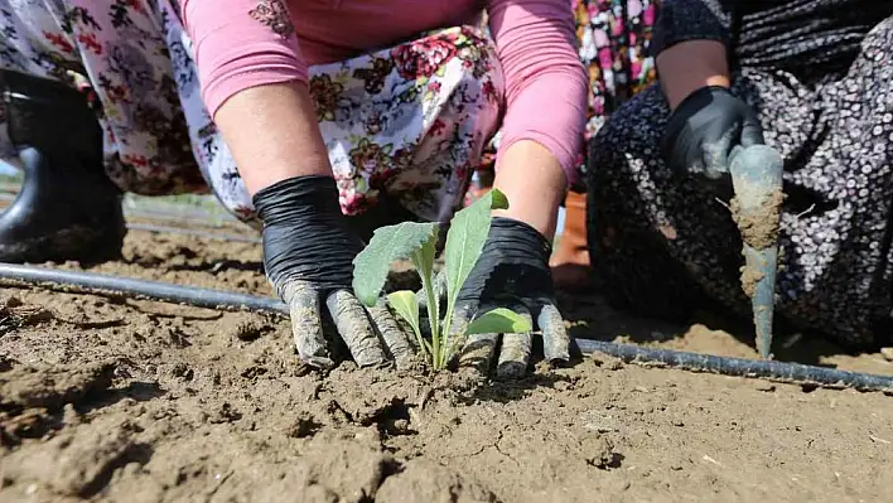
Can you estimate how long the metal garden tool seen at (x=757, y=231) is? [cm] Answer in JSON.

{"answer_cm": 22.8}

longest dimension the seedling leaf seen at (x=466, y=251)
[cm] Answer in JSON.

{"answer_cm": 16.0}

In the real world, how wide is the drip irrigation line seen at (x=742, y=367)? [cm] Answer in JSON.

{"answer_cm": 1.5}

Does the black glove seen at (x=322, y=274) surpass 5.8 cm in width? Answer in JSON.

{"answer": true}

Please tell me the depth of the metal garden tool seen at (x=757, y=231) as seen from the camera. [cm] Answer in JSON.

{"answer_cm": 103.4}

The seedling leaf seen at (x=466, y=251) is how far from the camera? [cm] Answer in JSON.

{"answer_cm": 83.0}

